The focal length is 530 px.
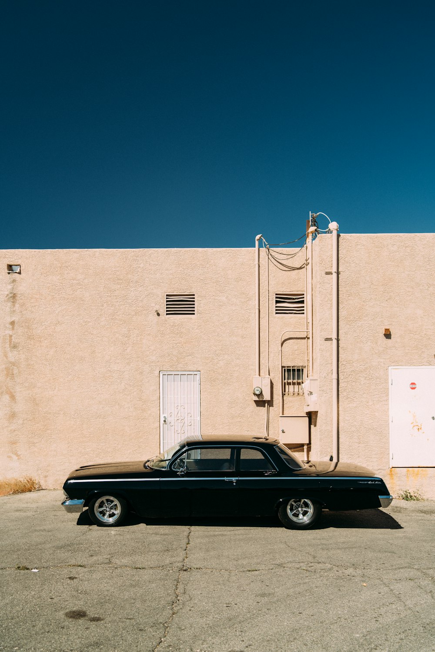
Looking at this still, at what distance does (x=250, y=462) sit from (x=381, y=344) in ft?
12.7

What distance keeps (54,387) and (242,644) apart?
715 centimetres

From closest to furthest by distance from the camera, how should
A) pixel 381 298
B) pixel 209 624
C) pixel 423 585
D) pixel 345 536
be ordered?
pixel 209 624, pixel 423 585, pixel 345 536, pixel 381 298

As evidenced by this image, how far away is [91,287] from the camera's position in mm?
10430

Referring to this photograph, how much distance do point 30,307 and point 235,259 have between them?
4149 millimetres

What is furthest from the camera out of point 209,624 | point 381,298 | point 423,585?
point 381,298

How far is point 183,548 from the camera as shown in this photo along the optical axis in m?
6.54

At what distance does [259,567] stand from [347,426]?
14.4ft

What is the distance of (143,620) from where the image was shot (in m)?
4.51

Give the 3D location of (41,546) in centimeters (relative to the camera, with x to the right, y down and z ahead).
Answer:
(-219, 273, 655)

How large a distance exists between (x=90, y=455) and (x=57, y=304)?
302 centimetres

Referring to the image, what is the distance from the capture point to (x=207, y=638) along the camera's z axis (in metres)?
4.21

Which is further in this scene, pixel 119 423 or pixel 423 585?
pixel 119 423

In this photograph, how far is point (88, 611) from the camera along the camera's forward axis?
4652 millimetres

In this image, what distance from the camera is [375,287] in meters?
9.95

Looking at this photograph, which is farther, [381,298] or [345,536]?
[381,298]

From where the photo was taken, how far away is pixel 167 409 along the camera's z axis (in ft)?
33.5

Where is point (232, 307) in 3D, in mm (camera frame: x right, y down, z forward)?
(295, -355, 10391)

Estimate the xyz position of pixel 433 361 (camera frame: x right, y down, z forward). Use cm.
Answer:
(402, 67, 982)

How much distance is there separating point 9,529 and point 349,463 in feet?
17.9

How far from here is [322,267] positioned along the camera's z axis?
9852mm

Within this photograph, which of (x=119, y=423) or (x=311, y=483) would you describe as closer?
(x=311, y=483)

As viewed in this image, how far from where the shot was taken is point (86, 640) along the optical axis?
413 centimetres
